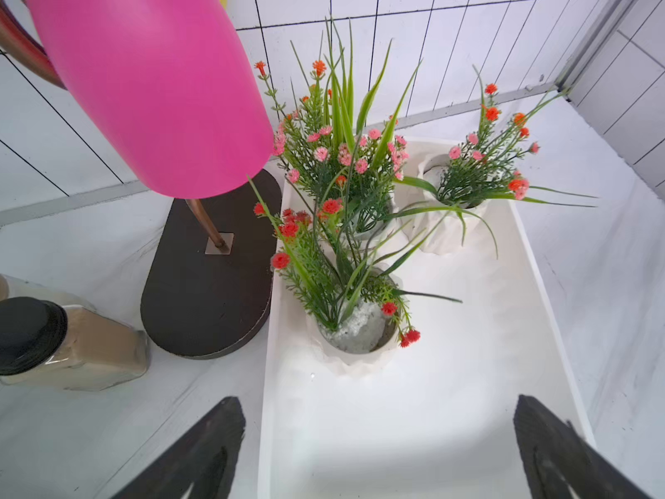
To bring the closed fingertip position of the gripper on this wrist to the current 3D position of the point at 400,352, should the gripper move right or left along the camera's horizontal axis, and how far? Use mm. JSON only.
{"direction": "right", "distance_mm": 58}

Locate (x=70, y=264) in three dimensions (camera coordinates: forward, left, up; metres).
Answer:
(0.327, 0.264, -0.014)

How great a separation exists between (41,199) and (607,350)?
66.9cm

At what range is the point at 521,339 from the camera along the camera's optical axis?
256 millimetres

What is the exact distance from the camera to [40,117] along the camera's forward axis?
1.048ft

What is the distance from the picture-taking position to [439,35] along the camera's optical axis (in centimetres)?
37.5

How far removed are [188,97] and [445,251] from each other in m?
0.29

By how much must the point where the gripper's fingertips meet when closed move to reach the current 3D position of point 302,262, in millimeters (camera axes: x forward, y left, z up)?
(86, 31, 43)

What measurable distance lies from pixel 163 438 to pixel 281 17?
394 mm

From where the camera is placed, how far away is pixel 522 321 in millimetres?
257

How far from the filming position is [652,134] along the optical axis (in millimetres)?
413

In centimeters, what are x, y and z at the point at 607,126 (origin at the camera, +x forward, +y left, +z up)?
(47.4, -53.6, 22.6)

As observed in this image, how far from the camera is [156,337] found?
0.28 m

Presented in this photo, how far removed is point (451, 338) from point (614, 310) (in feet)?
0.72

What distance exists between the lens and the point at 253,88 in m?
0.17

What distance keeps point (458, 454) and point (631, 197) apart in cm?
45.1

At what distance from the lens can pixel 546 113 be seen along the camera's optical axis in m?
0.45

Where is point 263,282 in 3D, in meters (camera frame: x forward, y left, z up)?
(0.304, 0.069, -0.032)

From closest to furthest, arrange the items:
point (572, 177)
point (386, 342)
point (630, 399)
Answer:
point (386, 342) → point (630, 399) → point (572, 177)

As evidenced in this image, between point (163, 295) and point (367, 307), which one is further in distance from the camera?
point (163, 295)

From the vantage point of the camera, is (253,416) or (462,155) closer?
(462,155)

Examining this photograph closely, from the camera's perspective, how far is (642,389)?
263 millimetres

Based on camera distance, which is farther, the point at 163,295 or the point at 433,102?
the point at 433,102

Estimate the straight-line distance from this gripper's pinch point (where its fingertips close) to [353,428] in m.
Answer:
0.19

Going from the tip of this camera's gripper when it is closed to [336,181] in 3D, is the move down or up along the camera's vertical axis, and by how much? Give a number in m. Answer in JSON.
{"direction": "up", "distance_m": 0.097}

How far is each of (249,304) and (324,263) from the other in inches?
4.94

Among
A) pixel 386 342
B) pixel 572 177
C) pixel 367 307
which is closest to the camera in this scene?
pixel 386 342
